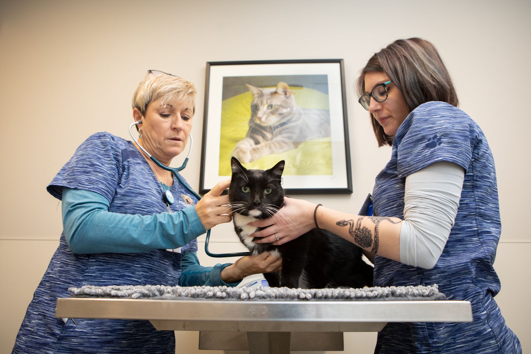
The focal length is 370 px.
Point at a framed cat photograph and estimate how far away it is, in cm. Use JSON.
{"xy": [278, 124], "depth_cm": 148.8}
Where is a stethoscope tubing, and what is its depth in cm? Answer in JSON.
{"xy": [189, 189], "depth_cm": 98.3}
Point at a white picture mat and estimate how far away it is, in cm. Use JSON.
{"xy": [278, 71], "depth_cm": 154.1}
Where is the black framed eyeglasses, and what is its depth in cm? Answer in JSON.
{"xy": [375, 95], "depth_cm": 84.3}
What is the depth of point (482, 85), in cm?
149.9
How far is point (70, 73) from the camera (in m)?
1.62
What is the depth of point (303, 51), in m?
1.57
